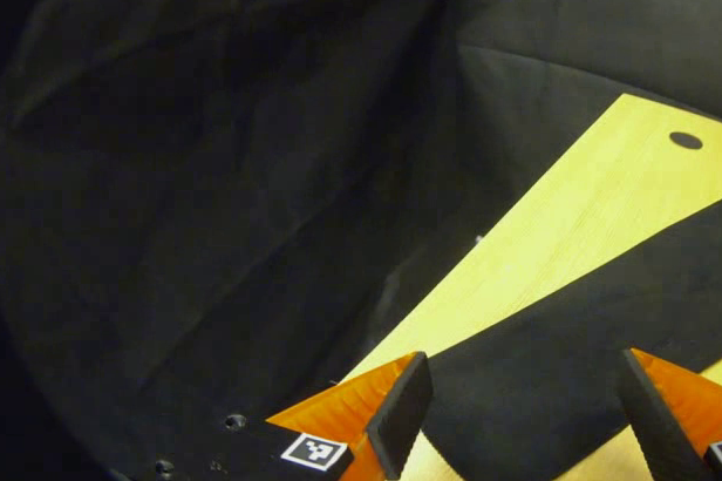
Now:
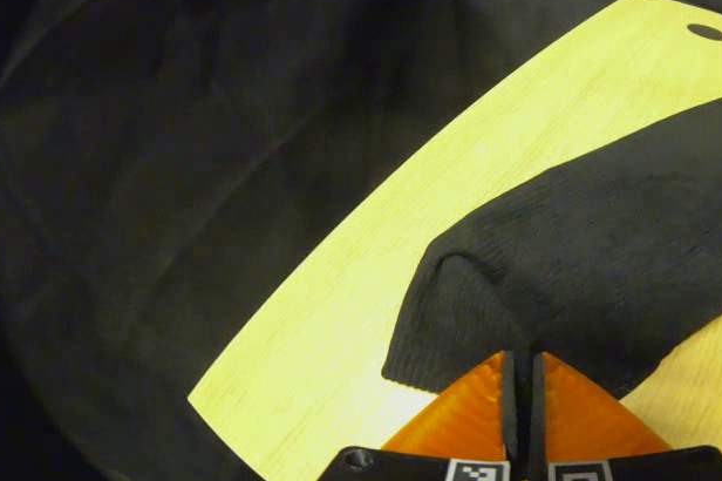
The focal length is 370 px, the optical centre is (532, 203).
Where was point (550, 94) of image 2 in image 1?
[558, 214]
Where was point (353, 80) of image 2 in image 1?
[368, 165]
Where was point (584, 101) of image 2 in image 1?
[585, 221]
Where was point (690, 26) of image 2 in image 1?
[672, 134]
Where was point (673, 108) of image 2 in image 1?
[655, 224]
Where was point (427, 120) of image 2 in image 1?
[429, 201]
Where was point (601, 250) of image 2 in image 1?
[602, 345]
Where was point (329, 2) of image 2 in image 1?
[352, 91]
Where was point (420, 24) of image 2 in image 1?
[428, 111]
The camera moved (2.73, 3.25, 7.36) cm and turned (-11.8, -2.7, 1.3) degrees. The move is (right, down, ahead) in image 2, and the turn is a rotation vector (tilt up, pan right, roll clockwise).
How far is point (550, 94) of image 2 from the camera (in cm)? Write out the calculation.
Match in image 1: (558, 214)
Lens distortion: too large to triangulate
Depth by eye: about 26.5 cm
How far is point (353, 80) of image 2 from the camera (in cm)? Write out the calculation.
Match in image 1: (368, 165)
Lens distortion: too large to triangulate
Depth by eye: about 53.6 cm
